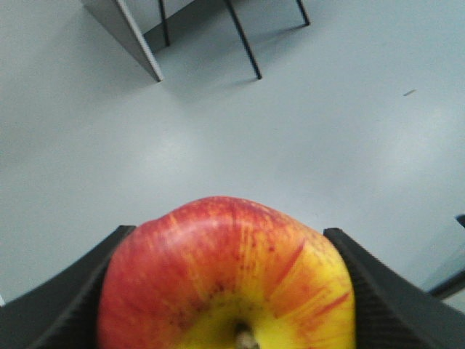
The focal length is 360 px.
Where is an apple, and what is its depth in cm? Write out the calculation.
Position in the image: (225, 273)
Edge pixels: (106, 272), (347, 272)
Span in pixels = 347 − 106 = 241 px
Physical span ≈ 6.8 cm
Distance = focal length × physical span ÷ span in pixels = 360 × 6.8 ÷ 241 = 10.2 cm
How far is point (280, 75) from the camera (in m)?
1.45
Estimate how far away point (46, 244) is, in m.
1.28
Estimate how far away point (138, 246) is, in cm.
9.9
